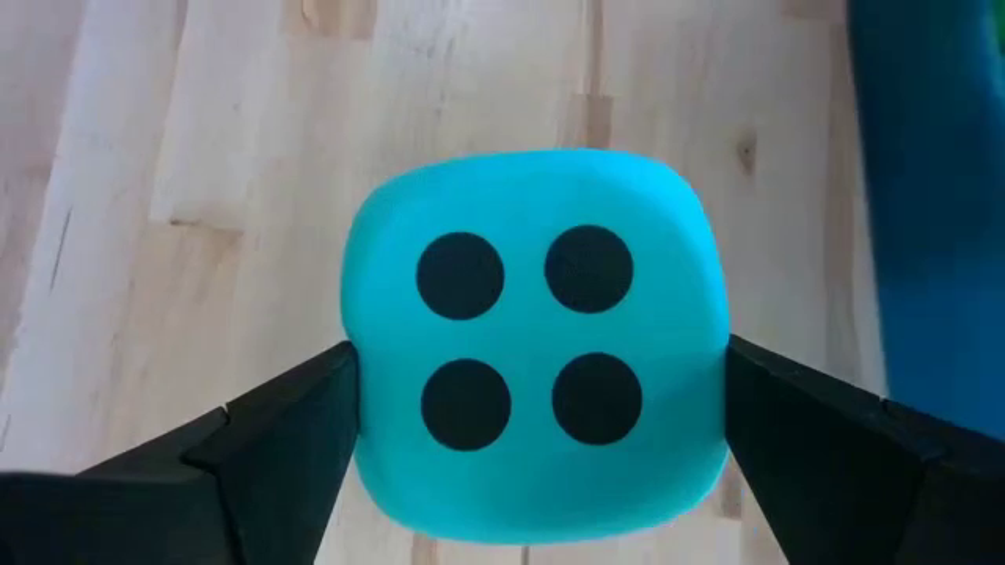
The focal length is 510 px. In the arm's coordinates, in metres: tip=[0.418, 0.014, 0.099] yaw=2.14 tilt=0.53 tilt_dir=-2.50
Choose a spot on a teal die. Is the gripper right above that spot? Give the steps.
Teal die: at (534, 377)
Going straight down, the gripper lands at: (550, 366)
Gap right in the image ~ -0.004 m
Gap up in the image ~ -0.002 m
Image right, in the arm's axes = (cos(yaw), sin(yaw)) = (cos(2.14), sin(2.14)) = (-0.539, 0.842)
Image up, in the arm's axes = (-sin(yaw), cos(yaw)) = (-0.842, -0.539)
Move = gap right * image right + gap up * image up = -0.004 * (-0.539, 0.842) + (-0.002) * (-0.842, -0.539) = (0.004, -0.002) m
Target = tip + move = (0.418, 0.014) + (0.004, -0.002) = (0.422, 0.012) m
Distance to move = sqrt(0.004**2 + (-0.002)**2) = 0.004 m
Lined up (within 0.02 m)? 0.004 < 0.02, so yes
